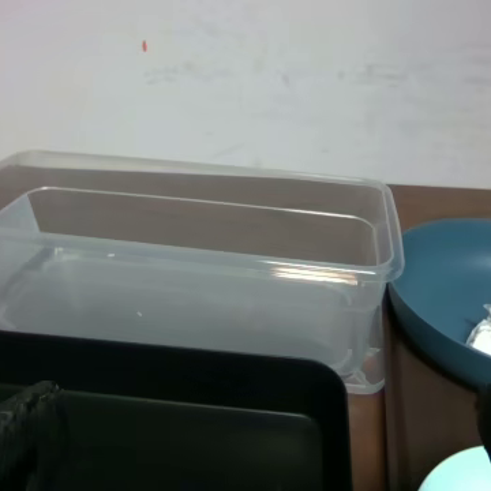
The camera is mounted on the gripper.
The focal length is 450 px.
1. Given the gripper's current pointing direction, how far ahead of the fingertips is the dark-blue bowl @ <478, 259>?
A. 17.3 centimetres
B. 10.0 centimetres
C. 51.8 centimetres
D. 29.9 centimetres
D
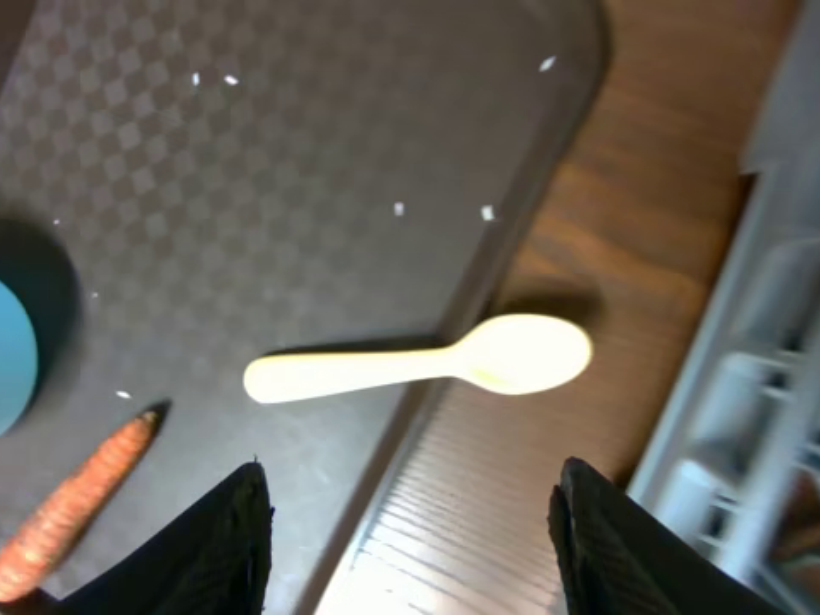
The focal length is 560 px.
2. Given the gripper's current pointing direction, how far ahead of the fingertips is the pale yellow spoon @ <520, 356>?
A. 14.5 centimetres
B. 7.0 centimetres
A
